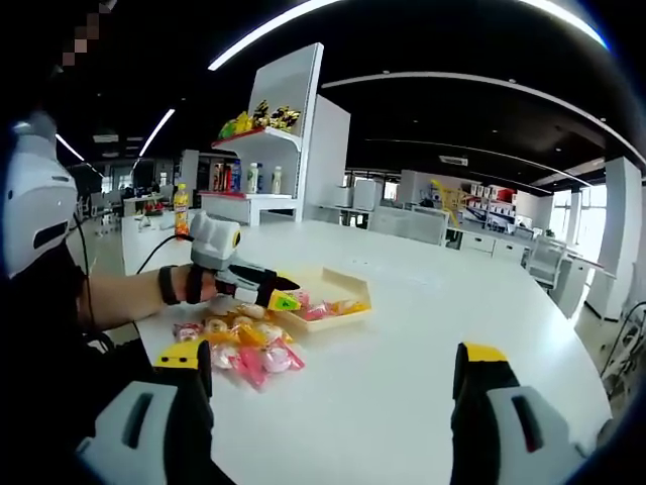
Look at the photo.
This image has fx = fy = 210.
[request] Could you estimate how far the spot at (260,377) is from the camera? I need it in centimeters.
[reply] ~19.8 cm
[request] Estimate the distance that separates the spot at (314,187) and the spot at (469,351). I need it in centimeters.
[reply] ~316.0 cm
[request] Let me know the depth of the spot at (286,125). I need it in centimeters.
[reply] ~113.4 cm
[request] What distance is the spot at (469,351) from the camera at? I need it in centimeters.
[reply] ~7.9 cm
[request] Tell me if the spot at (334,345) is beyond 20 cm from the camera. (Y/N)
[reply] Y
